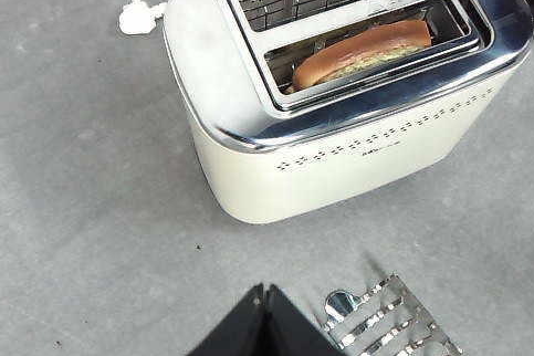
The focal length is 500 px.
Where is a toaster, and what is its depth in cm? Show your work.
Location: (284, 154)
Edge pixels: (187, 113), (525, 1)
Apparent size = √((525 - 187)² + (113 - 1)²) = 356 px
Physical size ≈ 25.0 cm
Distance from the camera = focal length × physical size / apparent size = 500 × 25.0 / 356 = 35.1 cm
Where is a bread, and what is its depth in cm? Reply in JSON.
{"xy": [385, 43], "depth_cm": 34.2}
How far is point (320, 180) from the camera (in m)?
0.40
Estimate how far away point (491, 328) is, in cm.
45.6
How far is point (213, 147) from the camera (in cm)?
33.8
